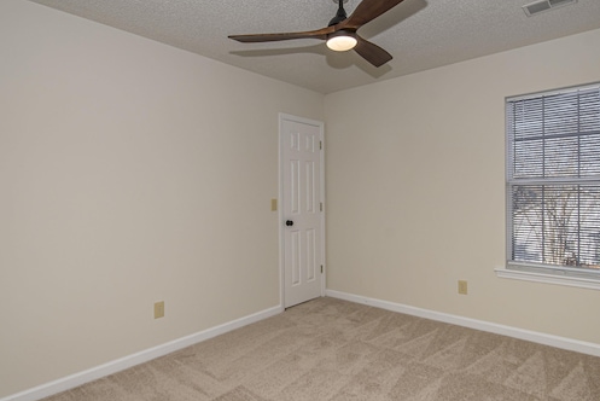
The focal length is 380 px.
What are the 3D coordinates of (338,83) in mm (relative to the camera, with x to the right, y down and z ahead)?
(445, -1317, 4257)

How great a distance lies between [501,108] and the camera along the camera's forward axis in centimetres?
326

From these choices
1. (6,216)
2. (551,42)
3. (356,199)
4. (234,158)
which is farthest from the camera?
(356,199)

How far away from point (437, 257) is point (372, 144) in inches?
56.2

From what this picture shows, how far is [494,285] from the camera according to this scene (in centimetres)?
337

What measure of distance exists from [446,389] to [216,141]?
273 centimetres

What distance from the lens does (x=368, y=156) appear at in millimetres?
4316

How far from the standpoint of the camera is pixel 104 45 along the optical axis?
9.43ft

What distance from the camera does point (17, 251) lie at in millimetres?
2546

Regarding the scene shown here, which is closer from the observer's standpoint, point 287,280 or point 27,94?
point 27,94

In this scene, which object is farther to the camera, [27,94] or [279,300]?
[279,300]

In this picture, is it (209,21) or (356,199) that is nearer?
(209,21)

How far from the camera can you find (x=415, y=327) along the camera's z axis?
3.57 metres

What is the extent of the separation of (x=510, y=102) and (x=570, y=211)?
107 centimetres

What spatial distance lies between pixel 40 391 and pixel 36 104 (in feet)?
6.06

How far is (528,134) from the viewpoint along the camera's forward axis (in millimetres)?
3181

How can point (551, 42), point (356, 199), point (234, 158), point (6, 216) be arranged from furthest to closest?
1. point (356, 199)
2. point (234, 158)
3. point (551, 42)
4. point (6, 216)

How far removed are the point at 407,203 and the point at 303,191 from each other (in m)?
1.21

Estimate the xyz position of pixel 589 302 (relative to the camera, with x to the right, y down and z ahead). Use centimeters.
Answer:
(226, 79, 285)

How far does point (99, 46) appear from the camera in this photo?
285 cm

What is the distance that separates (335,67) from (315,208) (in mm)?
1708

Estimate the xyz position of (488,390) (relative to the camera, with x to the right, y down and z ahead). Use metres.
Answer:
(1.23, 1.23, 2.44)

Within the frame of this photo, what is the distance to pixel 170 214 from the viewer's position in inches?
130
